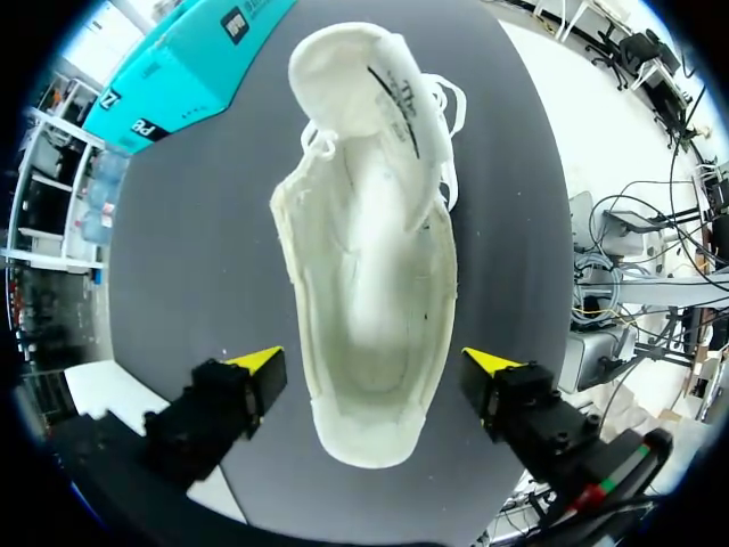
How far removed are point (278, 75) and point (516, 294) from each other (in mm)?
374

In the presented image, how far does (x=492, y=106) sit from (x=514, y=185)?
100 millimetres

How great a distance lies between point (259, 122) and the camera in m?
0.22

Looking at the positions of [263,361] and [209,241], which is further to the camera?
[209,241]

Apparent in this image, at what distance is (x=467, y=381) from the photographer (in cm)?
8.9

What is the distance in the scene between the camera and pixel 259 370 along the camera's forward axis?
0.254 feet

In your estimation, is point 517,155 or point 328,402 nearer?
point 328,402

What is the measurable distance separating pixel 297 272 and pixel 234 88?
12.48 inches

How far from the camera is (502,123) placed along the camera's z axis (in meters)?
0.19

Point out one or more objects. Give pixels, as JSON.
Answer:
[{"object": "white shoe", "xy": [370, 262]}]

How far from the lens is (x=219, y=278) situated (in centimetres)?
21.0

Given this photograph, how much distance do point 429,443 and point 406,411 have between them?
5.36 inches

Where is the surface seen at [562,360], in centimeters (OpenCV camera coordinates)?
(19.8, 9.6, 17.4)

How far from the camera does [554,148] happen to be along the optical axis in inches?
7.36

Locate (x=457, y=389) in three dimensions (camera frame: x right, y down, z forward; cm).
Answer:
(7.7, 10.7, 18.3)

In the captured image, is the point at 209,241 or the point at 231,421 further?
the point at 209,241

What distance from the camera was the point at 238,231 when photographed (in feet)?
0.69

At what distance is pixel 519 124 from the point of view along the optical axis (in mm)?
192
